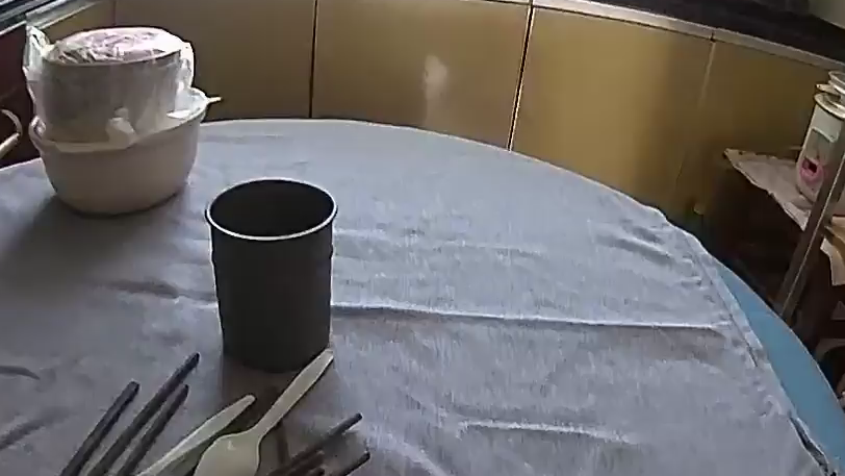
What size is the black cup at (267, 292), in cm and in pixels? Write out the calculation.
Real span ~ 12.6 cm
Edge pixels: (264, 369), (272, 178)
Span in pixels = sqrt((272 - 264)**2 + (369 - 178)**2) = 191 px
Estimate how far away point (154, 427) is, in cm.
34.3
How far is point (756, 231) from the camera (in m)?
1.440
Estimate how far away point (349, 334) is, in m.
0.444
